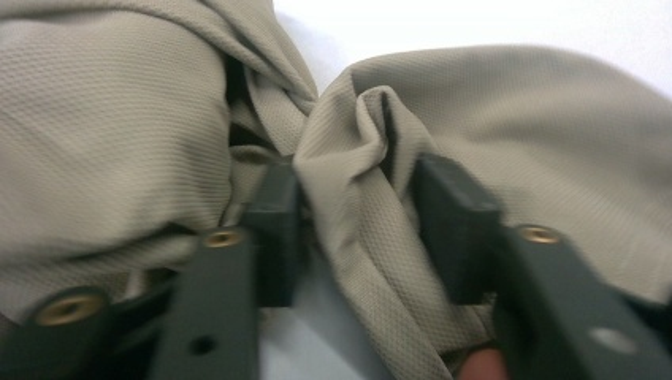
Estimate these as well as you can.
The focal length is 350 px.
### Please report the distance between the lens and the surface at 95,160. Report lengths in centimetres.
8 cm.

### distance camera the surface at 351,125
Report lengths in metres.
0.11 m.

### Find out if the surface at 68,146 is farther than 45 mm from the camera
Yep.

